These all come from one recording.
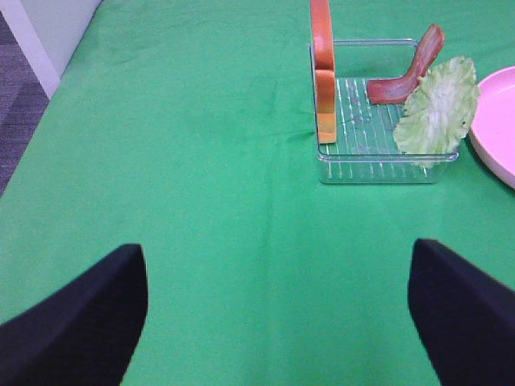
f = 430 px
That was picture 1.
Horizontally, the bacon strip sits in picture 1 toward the right.
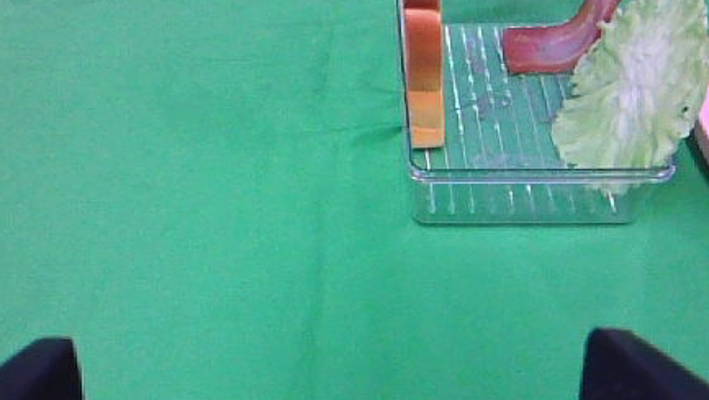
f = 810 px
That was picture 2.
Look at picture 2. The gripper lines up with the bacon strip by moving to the right.
